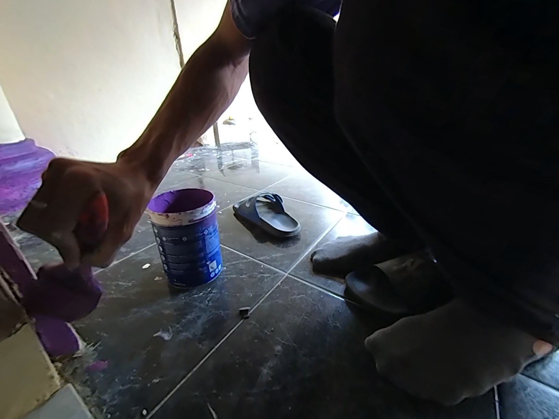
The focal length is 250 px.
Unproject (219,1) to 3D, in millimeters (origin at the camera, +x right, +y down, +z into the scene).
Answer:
(-327, -1143, 1349)

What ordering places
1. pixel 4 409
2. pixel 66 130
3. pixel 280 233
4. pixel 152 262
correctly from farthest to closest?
pixel 66 130 → pixel 280 233 → pixel 152 262 → pixel 4 409

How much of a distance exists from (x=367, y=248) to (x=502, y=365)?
0.721ft

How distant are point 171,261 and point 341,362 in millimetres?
288

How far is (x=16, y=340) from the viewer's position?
0.23 meters

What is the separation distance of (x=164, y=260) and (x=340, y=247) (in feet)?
1.04

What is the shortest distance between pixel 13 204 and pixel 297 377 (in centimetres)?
88.1

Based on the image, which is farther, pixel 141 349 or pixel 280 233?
pixel 280 233

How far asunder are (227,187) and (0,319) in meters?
0.68

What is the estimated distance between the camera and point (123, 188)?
0.753ft

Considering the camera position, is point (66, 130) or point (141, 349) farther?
point (66, 130)

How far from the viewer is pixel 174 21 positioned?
1244mm

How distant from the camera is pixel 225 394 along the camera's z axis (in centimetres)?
27.6

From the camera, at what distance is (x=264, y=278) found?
17.62 inches

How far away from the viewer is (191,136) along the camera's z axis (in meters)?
0.32

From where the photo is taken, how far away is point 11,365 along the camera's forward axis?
0.23 m

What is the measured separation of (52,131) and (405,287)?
1289 mm

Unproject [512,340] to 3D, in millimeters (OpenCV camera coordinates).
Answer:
(268, 151, 283)

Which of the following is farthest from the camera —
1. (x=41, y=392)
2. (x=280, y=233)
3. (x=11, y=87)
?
(x=11, y=87)

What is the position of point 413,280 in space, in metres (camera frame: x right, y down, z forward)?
(0.197, 0.104, 0.360)

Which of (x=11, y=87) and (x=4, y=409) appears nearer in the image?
(x=4, y=409)

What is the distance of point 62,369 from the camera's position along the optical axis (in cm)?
30.0

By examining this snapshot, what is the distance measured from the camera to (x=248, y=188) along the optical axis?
854mm
